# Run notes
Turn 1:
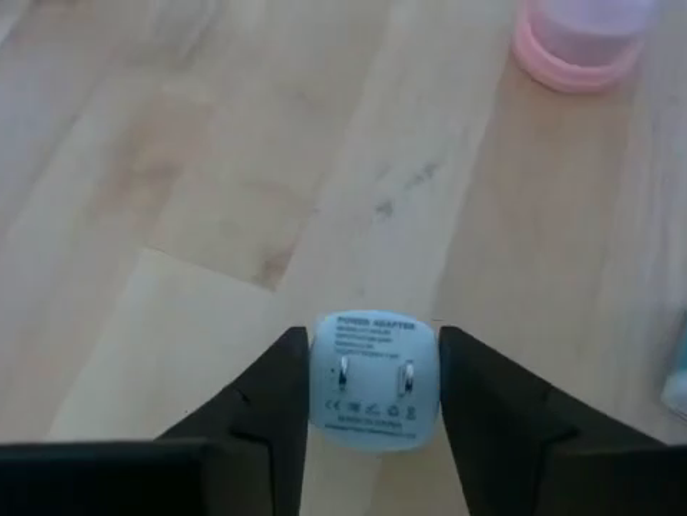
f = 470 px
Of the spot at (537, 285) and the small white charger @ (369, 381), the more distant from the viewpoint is the spot at (537, 285).
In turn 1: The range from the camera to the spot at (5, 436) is 12.8 centimeters.
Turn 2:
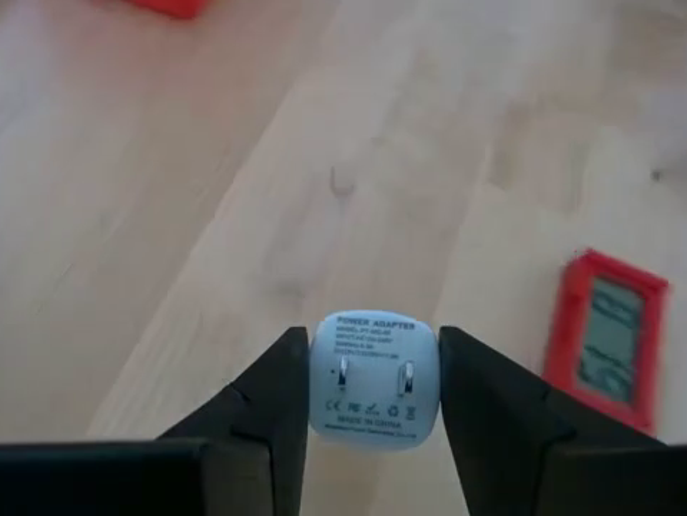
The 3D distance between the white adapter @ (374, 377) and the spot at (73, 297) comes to 12.2 centimeters.
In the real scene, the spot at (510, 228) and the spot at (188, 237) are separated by 13.3 centimeters, point to point.
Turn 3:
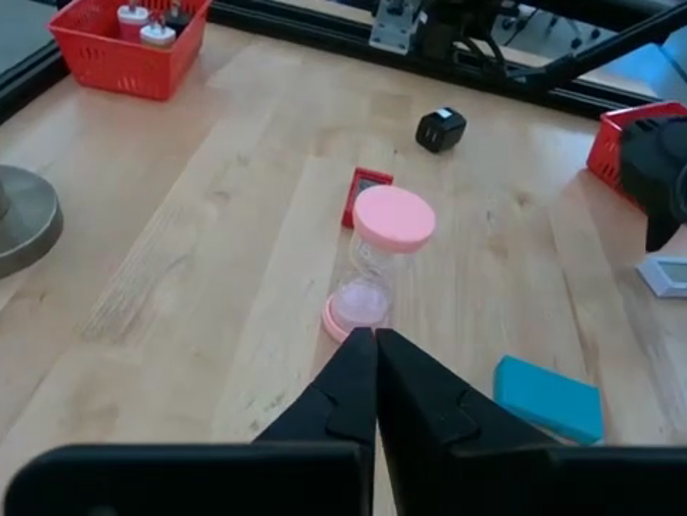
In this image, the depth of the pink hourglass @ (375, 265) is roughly 25.3 centimeters.
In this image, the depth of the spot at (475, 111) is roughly 56.1 centimeters.
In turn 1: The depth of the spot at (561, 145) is 16.1 centimeters.
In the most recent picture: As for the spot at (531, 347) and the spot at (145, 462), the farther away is the spot at (531, 347).
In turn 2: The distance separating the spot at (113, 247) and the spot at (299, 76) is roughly 11.5 centimeters.
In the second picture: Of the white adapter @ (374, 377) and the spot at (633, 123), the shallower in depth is the white adapter @ (374, 377).
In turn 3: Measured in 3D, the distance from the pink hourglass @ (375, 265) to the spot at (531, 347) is 14.9 centimeters.
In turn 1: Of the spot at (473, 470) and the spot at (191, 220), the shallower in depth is the spot at (473, 470).
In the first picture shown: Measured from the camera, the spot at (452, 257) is 14.8 centimeters away.
